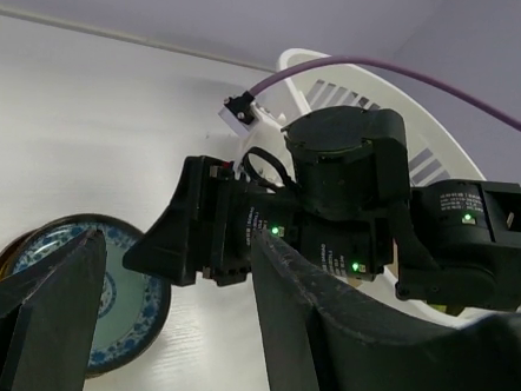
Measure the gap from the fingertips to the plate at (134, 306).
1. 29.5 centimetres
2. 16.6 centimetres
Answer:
1
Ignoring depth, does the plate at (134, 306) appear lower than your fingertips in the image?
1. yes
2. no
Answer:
1
